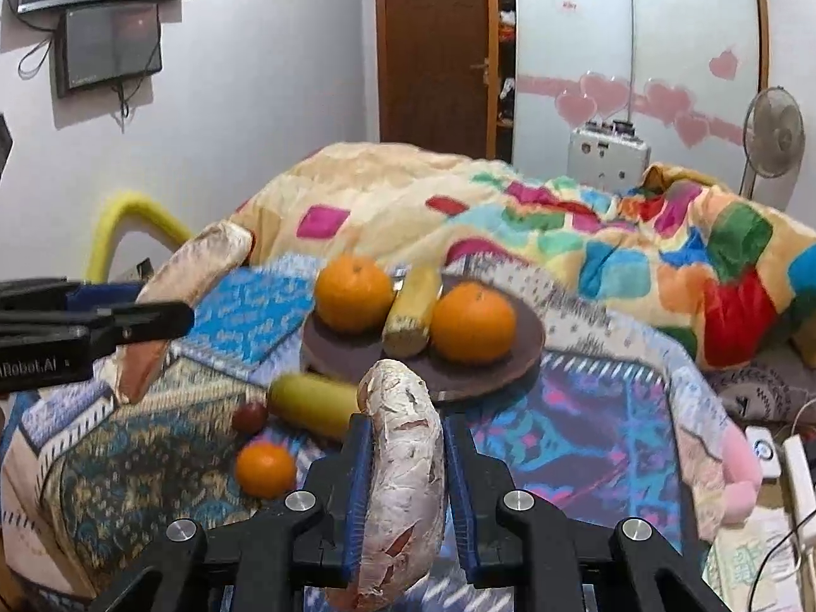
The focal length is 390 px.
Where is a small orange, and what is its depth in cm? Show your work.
Location: (472, 328)
Edges: (432, 316), (515, 332)
Size in the image = √((515 - 432)² + (332 - 316)²) = 85 px
True size ≈ 5.9 cm
Depth = focal length × true size / size in the image = 390 × 5.9 / 85 = 27.1 cm
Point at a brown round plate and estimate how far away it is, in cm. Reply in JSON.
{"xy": [335, 356], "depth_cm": 28.8}
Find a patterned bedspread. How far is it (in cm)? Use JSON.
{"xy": [725, 274], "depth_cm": 48.3}
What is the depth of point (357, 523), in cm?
7.6
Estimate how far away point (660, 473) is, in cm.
19.2
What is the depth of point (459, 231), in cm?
53.8
